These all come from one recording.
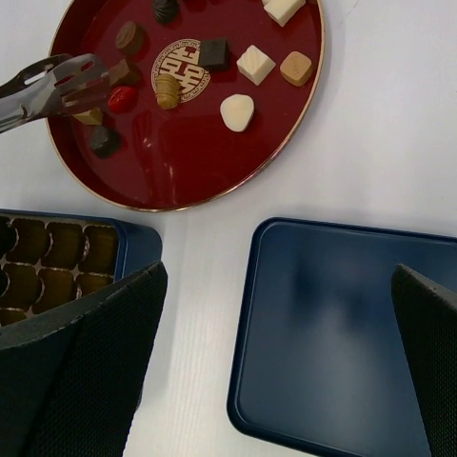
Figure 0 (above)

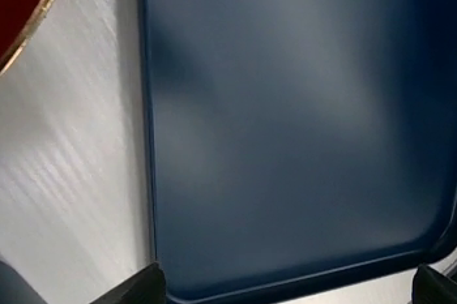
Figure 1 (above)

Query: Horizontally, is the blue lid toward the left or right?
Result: right
